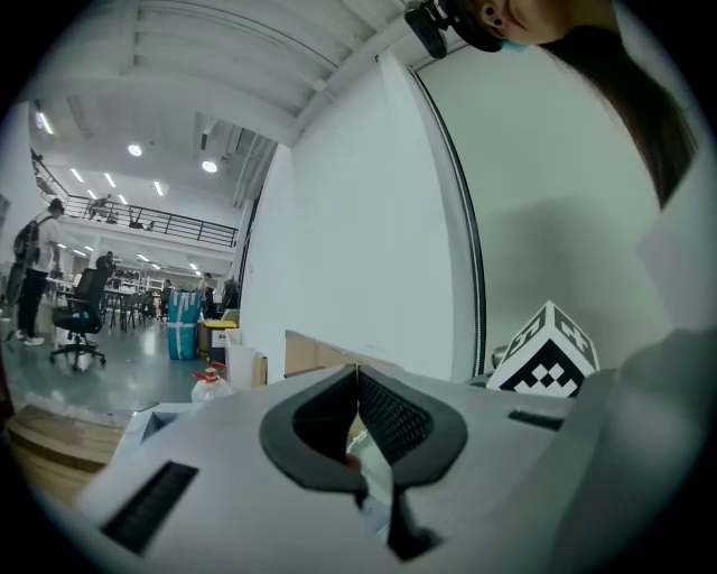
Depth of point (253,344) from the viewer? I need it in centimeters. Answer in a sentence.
It's about 126.5 cm away.
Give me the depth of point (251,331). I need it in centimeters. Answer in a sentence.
Its depth is about 134.7 cm.
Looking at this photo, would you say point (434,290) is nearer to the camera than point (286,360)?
yes
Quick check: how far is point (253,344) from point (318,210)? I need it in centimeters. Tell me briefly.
Approximately 124.5 cm.
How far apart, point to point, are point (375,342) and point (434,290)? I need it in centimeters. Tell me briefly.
~17.2 cm
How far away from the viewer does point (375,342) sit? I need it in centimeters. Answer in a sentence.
That's 36.3 cm.
